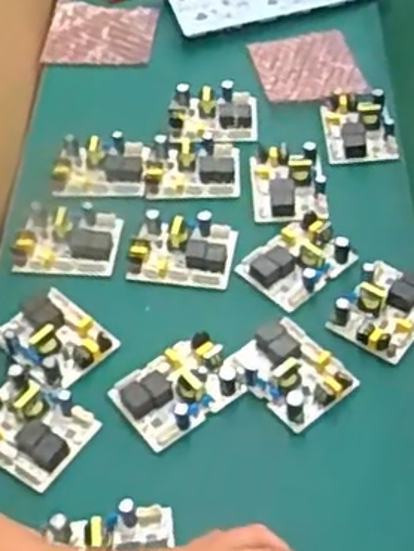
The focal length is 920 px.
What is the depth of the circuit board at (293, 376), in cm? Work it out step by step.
Edge pixels: (255, 332), (331, 409)
True size: about 7.8 cm
Size in the image = sqrt((331 - 255)^2 + (409 - 332)^2) = 108 px
Distance = focal length * true size / size in the image = 920 * 7.8 / 108 = 66.4 cm
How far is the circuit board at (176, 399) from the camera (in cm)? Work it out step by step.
Edge pixels: (132, 427), (234, 355)
True size: about 8.9 cm
Size in the image = sqrt((234 - 132)^2 + (427 - 355)^2) = 125 px
Distance = focal length * true size / size in the image = 920 * 8.9 / 125 = 65.5 cm
